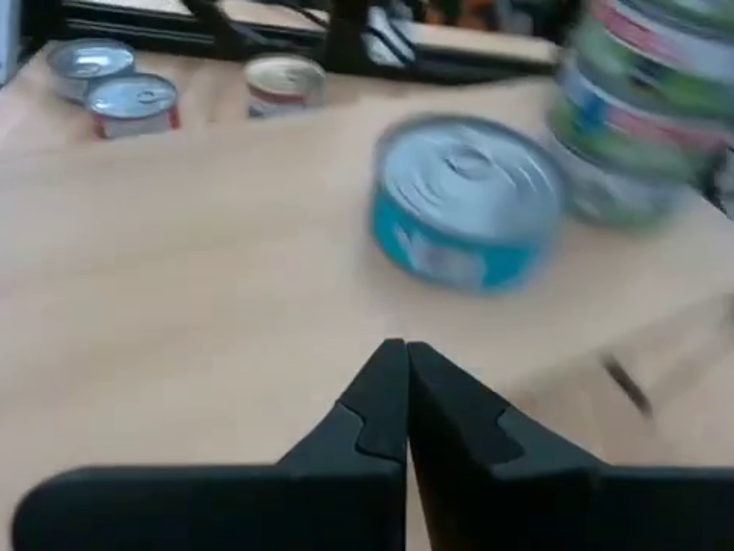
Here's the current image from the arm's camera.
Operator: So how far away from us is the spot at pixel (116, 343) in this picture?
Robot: About 17.3 centimeters.
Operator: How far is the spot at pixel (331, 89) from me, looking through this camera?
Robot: About 59.3 centimeters.
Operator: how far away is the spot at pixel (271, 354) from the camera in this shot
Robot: About 17.7 centimeters.
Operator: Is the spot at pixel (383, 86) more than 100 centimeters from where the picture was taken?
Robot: No.
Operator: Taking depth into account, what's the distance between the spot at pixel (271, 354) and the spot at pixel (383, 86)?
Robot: About 50.8 centimeters.
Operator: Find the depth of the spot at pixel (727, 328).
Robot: About 41.0 centimeters.
